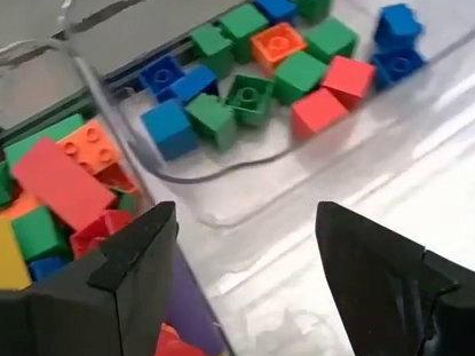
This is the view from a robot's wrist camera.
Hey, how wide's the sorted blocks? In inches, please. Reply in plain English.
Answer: 1.5 inches, roughly.
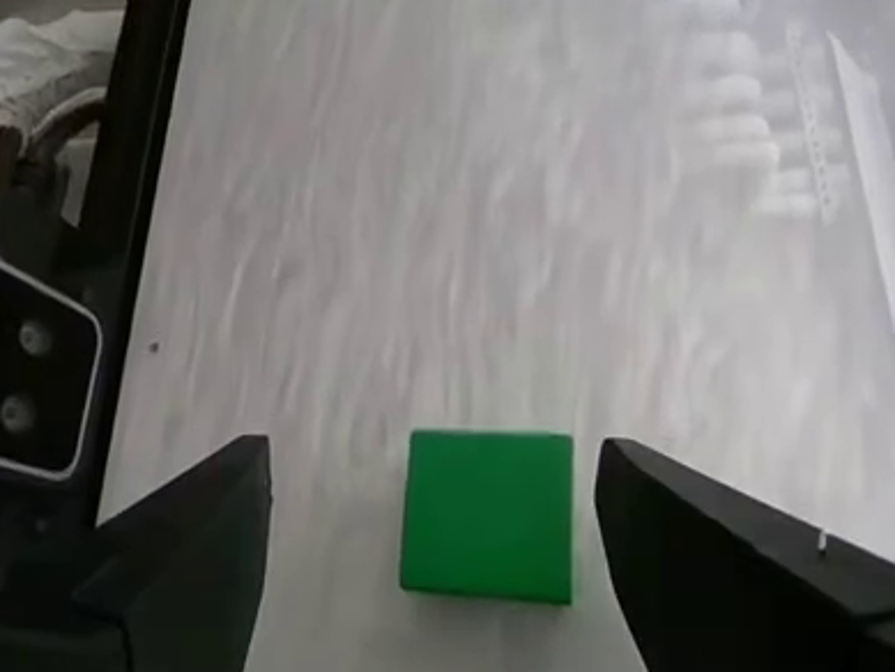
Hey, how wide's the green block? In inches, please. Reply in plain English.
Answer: 1.2 inches, roughly.
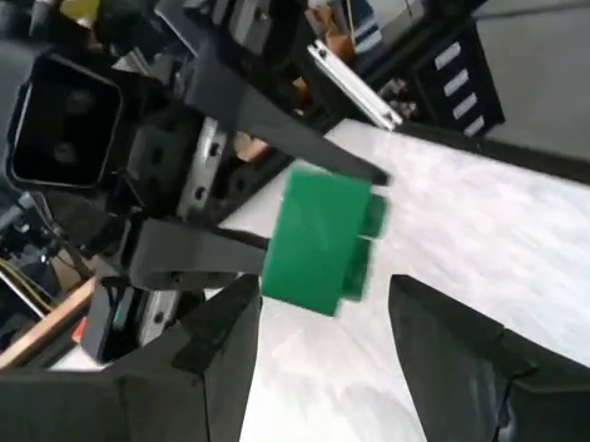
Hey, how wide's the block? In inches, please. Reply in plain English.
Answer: 0.9 inches, roughly.
